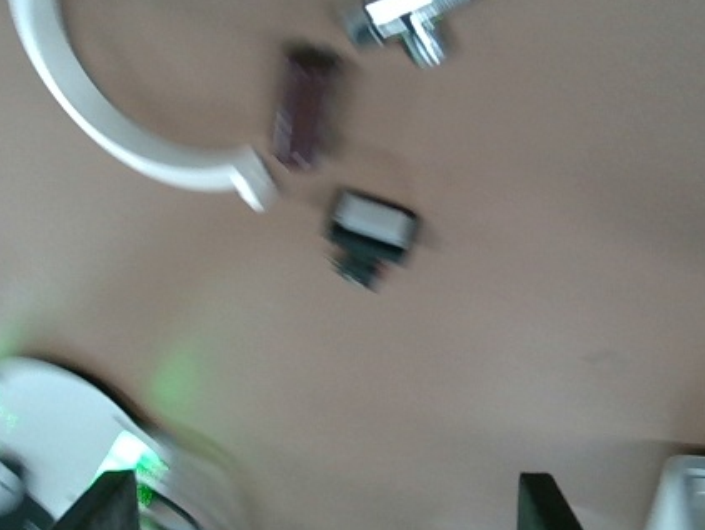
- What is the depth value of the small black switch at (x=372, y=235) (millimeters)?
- 368 millimeters
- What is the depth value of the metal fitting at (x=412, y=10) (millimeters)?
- 288 millimeters
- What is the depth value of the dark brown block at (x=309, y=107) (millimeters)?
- 329 millimeters
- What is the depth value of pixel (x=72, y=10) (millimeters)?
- 353 millimeters
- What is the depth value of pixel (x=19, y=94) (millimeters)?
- 400 millimeters
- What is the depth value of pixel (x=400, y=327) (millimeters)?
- 454 millimeters
